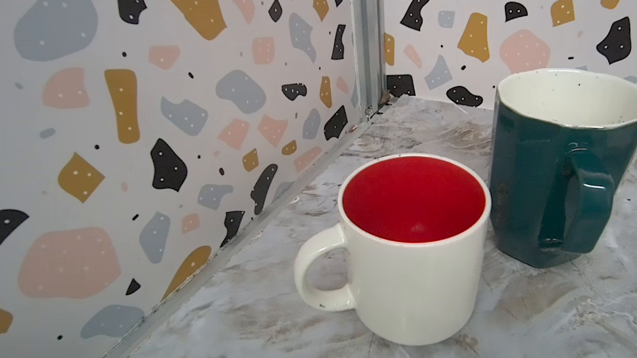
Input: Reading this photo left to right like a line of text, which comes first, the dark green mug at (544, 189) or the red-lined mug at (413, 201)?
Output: The red-lined mug
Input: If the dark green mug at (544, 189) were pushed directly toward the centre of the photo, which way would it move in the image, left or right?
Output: Left
